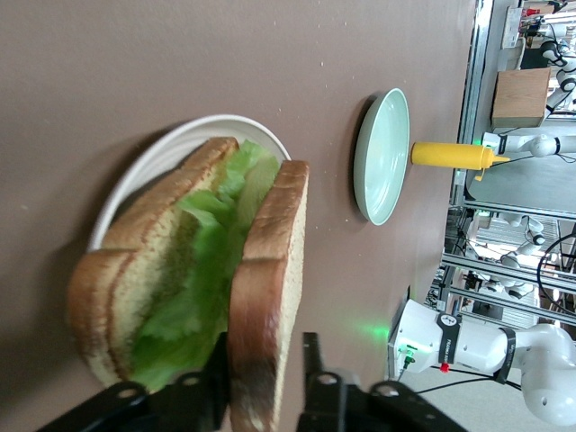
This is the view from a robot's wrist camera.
Fingertips to the top bread slice @ (x=268, y=288), what's the distance? [centimetres]
Answer:
5.3 centimetres away.
